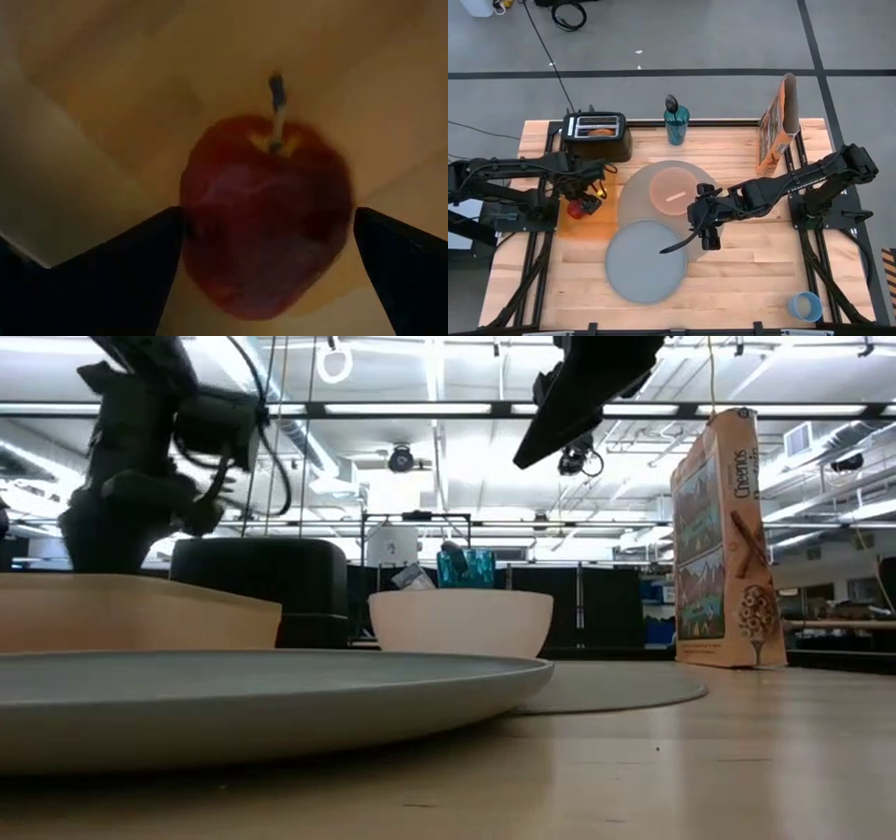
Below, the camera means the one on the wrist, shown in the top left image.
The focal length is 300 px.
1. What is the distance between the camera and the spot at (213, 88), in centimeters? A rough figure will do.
Roughly 15 cm from the viewpoint.
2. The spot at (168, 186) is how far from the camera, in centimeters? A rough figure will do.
I'd estimate 17 cm.
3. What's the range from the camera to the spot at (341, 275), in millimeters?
The spot at (341, 275) sits about 186 mm away.
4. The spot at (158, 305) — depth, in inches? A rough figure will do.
It's roughly 3 in from the lens.
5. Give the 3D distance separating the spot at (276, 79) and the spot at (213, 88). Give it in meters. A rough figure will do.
About 0.03 m apart.
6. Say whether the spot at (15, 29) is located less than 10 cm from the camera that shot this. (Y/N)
N.
